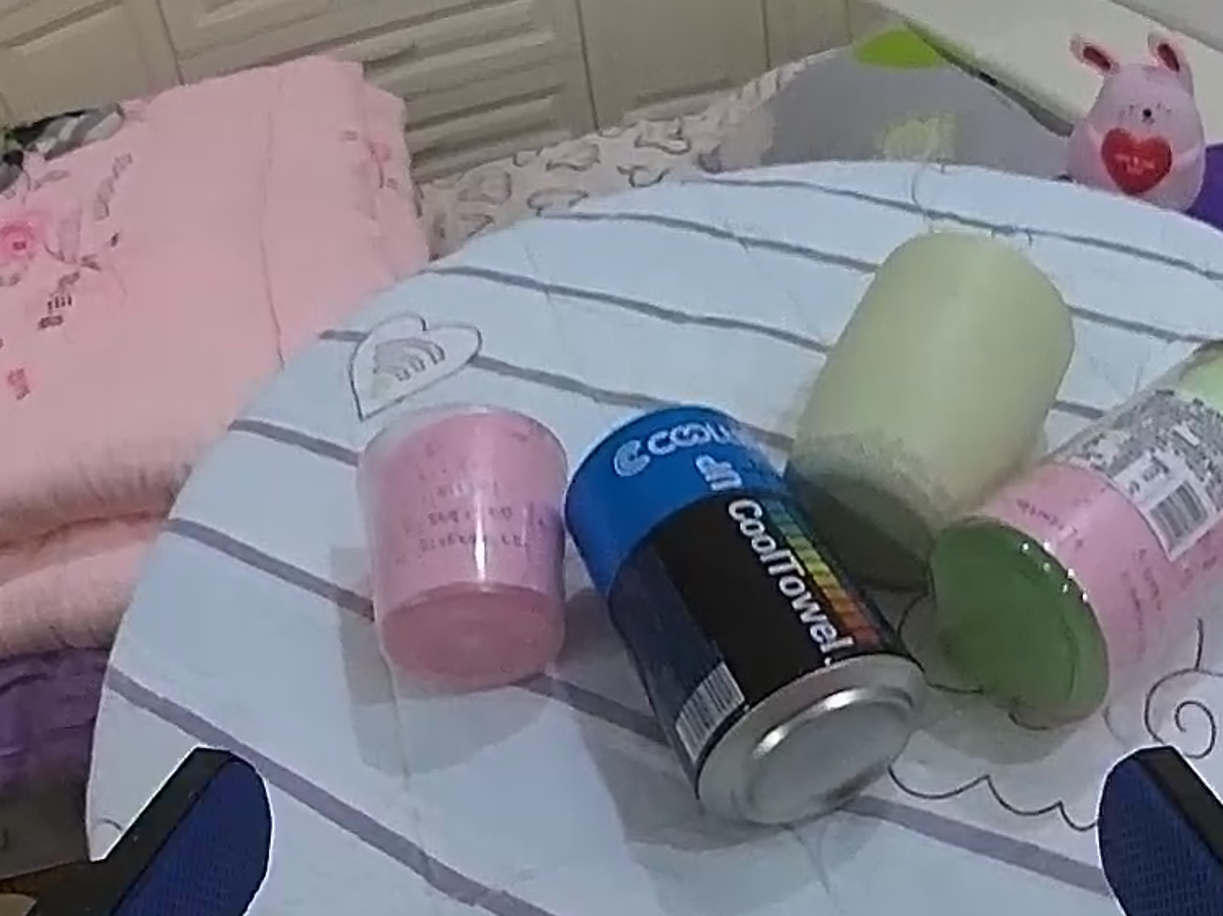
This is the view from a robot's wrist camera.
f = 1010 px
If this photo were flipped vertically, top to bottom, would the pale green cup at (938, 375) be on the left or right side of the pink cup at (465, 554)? right
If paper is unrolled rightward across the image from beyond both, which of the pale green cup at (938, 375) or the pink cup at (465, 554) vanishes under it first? the pink cup
